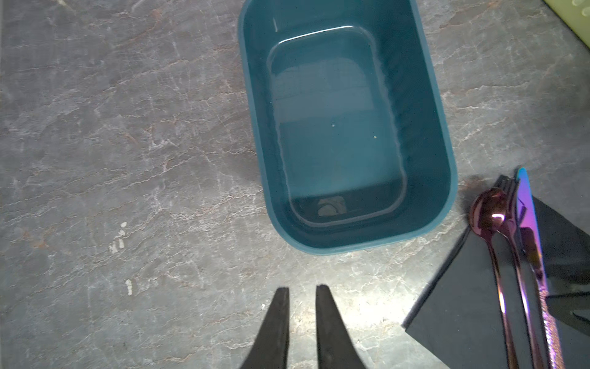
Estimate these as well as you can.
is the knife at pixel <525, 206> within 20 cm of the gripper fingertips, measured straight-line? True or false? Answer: false
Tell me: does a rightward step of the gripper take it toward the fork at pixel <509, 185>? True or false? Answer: true
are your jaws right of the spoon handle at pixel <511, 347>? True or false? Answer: false
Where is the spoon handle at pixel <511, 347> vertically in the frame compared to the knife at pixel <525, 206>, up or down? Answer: down
